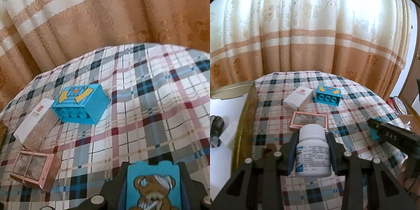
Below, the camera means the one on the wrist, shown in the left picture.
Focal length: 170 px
lens-to-blue teddy-bear block at pixel (153, 198) distance = 3.4 inches
lens-to-spot at (45, 132) distance = 9.2 inches
the spot at (131, 37) range from camera = 14.1 inches
camera depth of the spot at (164, 80) = 7.8 inches
the spot at (142, 190) depth (from camera) = 3.6 inches
the spot at (87, 152) camera depth = 7.1 inches
closer one (the spot at (172, 149), the spot at (127, 26)) = the spot at (172, 149)
